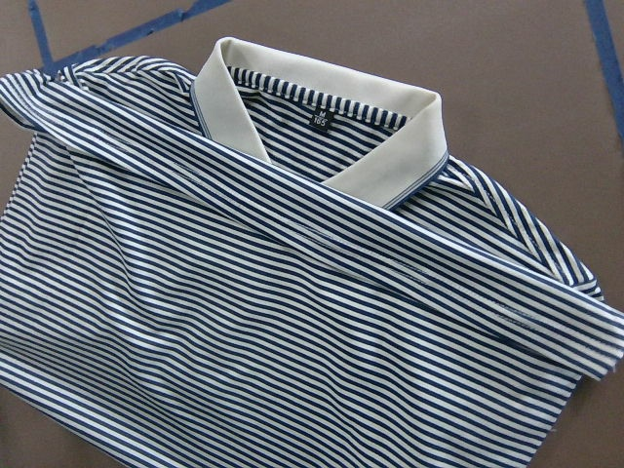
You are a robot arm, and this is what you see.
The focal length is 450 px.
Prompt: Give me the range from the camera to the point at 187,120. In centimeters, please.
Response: 31.7 cm.

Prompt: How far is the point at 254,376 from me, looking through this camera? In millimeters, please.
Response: 306 mm.

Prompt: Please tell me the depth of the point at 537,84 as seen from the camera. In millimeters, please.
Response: 287 mm.

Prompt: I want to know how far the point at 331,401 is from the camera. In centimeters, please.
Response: 29.6 cm.

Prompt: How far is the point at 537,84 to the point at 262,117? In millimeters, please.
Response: 181 mm.

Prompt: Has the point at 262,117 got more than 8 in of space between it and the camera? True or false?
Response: True.

